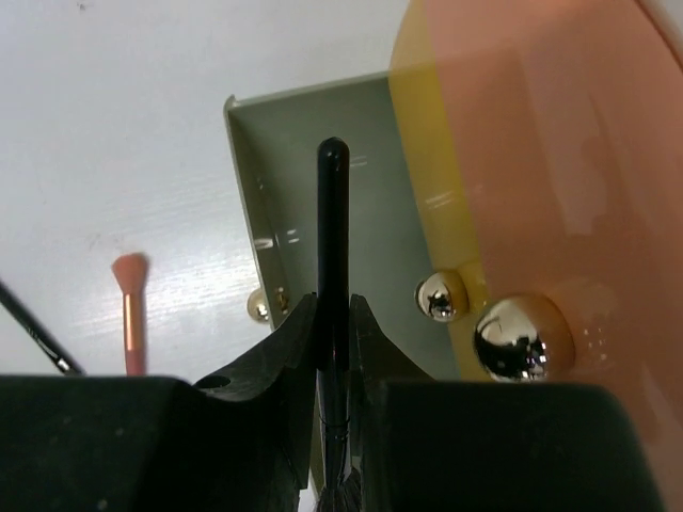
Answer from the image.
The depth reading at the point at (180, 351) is 30.3 cm.
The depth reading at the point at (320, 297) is 12.5 cm.
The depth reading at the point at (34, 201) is 29.6 cm.
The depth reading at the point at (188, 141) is 29.8 cm.
